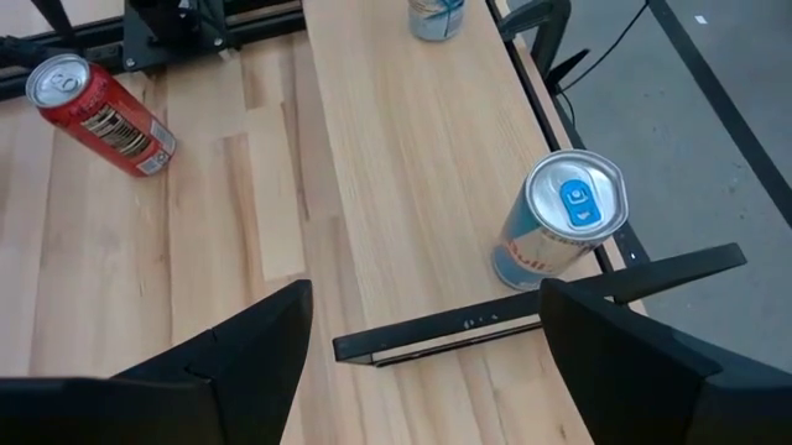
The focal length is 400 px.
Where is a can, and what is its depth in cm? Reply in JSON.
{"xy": [81, 99], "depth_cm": 33.3}
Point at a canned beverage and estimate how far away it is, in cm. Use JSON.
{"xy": [567, 214], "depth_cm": 20.4}
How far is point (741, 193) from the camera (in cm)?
124.7
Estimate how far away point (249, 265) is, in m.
0.397
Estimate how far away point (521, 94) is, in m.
0.388
